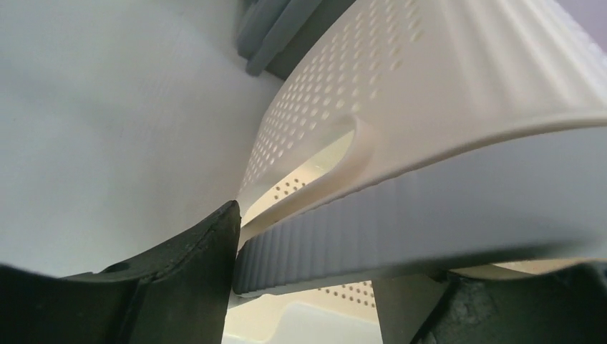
Question: From the camera, how far is the spot at x=359, y=238, in cm? No need to be exact. Tell me briefly.
Answer: Close to 8 cm.

Question: How far is the spot at x=465, y=89 from me, looking through this camera, in cm? No need to be exact. Tell me briefly.
Answer: Roughly 9 cm.

Question: Does the spot at x=46, y=108 lie beyond 50 cm of the camera? Answer yes or no.
Answer: no

Question: Would you say the spot at x=493, y=133 is behind the spot at x=252, y=44, depth-wise, from the camera's view? Answer yes or no.
Answer: no

